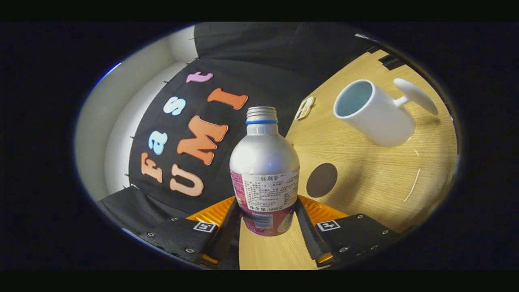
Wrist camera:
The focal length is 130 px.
the silver metal bottle at (264, 163) breadth (cm): 5.8
